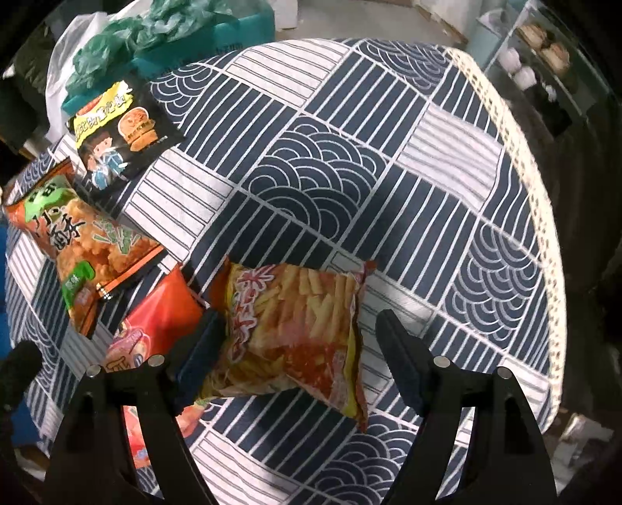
Prompt: What is the depth value of the surface at 345,276 in inches? No need to be exact. Reply in plain English.
Response: The distance between the lens and the surface at 345,276 is 4 inches.

Prompt: 2 inches — is the surface at 395,80 closer than that to the camera? True or false?
Response: false

Prompt: The surface at 197,298 from the surface at 411,345, distance in inches? No need to be exact. Reply in plain English.
Response: The distance from the surface at 197,298 to the surface at 411,345 is 5 inches.

Prompt: i need the depth for the surface at 197,298
Measure in inches. No need to be exact. Reply in plain English.
Response: The estimated depth of the surface at 197,298 from the camera is 5 inches.

